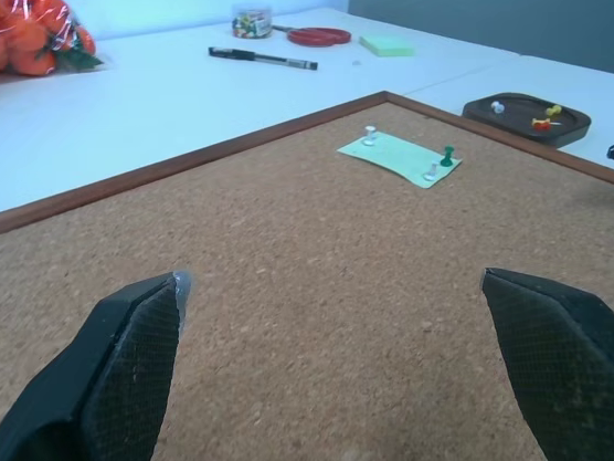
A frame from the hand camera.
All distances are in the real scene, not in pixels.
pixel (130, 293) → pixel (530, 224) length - 22.6 centimeters
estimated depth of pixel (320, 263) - 20.9 centimeters
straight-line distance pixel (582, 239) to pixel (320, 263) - 14.5 centimeters
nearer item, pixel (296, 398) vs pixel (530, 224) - pixel (296, 398)
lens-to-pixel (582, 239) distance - 23.4 centimeters
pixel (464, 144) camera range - 32.9 centimeters
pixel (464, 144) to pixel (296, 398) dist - 25.1 centimeters
